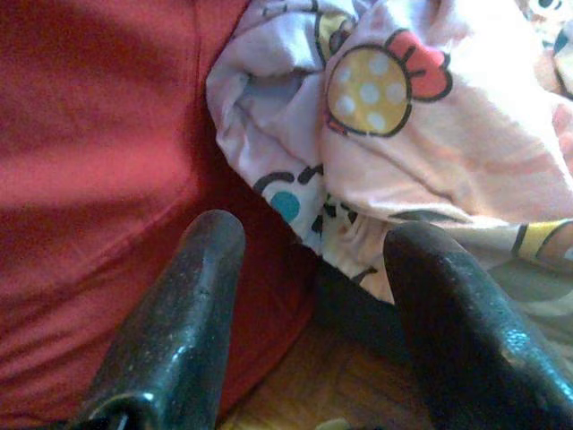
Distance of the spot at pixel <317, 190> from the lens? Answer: about 286mm
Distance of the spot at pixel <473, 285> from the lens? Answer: about 66mm
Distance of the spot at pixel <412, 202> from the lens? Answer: about 245mm
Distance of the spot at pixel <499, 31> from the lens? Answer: about 256mm
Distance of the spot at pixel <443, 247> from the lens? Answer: about 79mm
